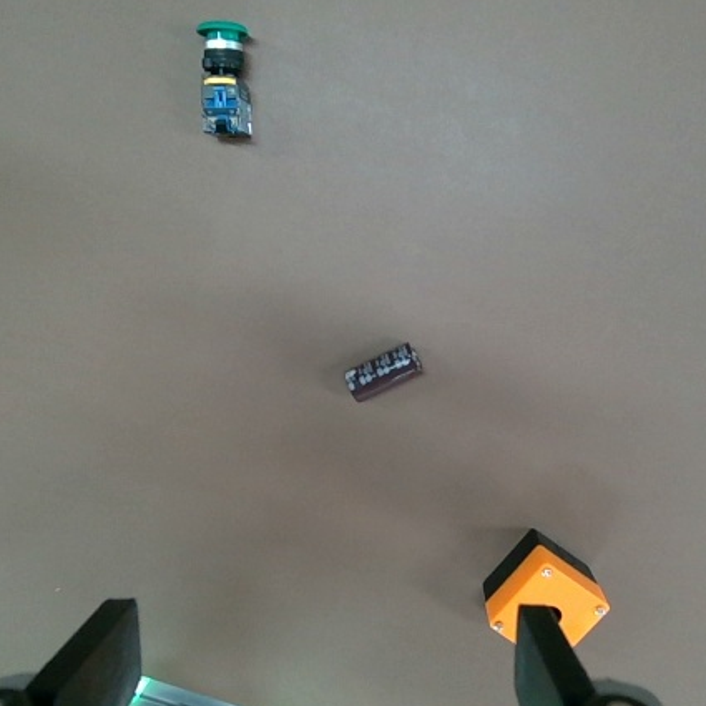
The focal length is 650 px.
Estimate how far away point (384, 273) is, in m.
0.540
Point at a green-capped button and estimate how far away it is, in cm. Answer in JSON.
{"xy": [223, 85], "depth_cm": 47.5}
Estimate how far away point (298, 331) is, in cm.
55.7
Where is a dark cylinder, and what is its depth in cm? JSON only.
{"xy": [384, 371], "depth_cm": 53.7}
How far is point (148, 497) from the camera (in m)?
0.607
